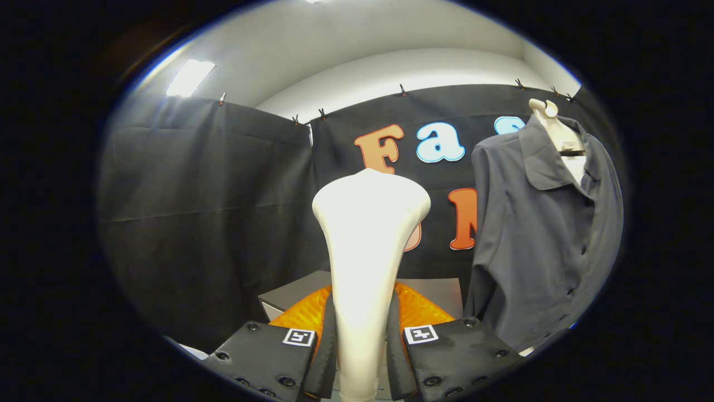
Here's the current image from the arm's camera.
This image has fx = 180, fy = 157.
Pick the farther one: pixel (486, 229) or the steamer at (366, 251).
Pixel (486, 229) sits farther back.
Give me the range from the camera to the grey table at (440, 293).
About 0.418m.
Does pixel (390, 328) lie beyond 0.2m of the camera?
No.
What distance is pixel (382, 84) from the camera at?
Approximately 1.303m.
